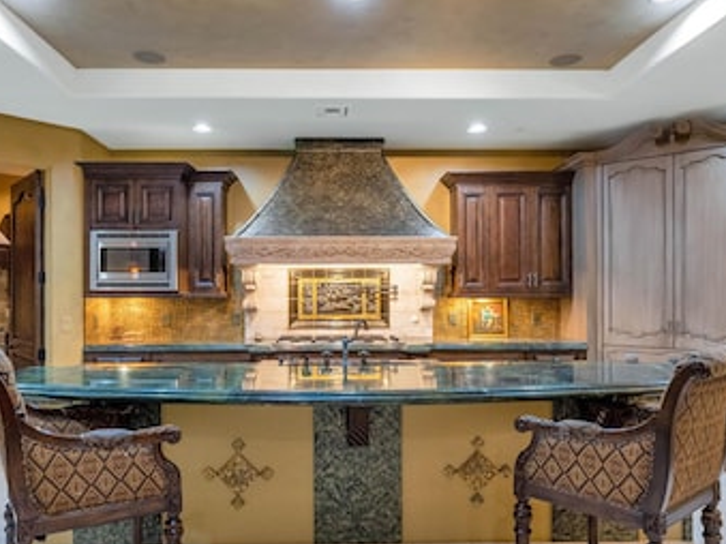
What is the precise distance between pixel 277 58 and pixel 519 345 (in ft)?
10.5

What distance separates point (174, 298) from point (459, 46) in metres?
3.37

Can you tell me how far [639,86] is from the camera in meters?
4.24

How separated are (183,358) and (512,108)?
342 centimetres

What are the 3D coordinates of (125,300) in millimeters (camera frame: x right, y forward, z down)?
(-2364, 5611, 296)

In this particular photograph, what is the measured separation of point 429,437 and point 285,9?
2387mm

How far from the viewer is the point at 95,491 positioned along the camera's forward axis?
1.83 m

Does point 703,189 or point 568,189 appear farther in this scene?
point 568,189

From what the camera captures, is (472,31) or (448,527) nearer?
(448,527)

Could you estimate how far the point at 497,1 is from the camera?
3338 millimetres

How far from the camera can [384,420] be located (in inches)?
105

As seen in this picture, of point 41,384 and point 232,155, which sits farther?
point 232,155

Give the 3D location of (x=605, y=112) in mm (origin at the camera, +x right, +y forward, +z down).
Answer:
(1815, 4784, -1191)

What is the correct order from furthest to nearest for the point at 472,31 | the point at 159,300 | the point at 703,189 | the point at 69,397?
the point at 159,300
the point at 703,189
the point at 472,31
the point at 69,397

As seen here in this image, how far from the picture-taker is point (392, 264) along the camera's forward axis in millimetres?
5502

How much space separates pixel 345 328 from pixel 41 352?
2744 millimetres

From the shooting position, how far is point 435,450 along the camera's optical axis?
8.84ft

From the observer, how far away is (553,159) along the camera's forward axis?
608cm

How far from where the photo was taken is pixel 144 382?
235 cm

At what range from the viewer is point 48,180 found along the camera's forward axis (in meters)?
4.83

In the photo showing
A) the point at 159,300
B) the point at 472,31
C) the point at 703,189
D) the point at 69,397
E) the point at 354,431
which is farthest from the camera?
the point at 159,300

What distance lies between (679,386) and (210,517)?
199cm

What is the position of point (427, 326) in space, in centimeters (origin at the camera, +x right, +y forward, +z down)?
(61, 583, 56)
